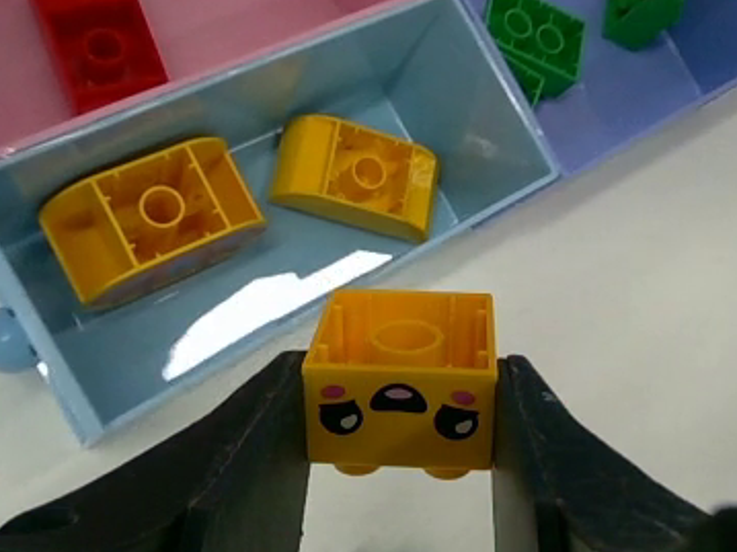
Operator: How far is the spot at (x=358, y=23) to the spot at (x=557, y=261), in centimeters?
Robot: Approximately 14.4 centimeters.
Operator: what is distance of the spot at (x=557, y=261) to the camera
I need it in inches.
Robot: It's about 13.5 inches away.
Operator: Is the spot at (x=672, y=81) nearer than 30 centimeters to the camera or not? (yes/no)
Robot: no
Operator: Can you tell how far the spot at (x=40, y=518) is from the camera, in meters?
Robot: Roughly 0.078 meters from the viewpoint.
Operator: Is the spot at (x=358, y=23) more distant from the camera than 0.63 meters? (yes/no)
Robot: no
